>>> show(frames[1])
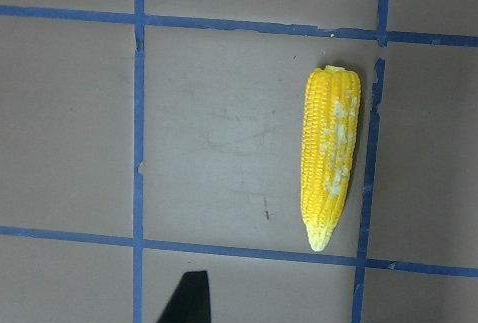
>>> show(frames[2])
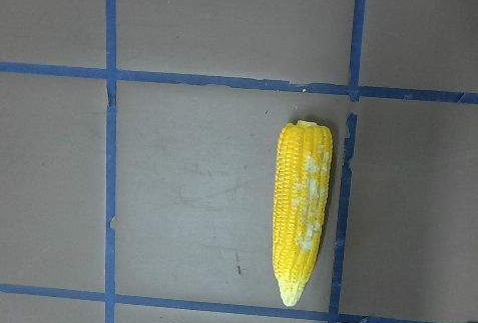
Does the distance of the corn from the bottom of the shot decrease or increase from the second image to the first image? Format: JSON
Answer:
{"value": "increase"}
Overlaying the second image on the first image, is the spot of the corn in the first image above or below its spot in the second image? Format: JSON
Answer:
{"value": "above"}
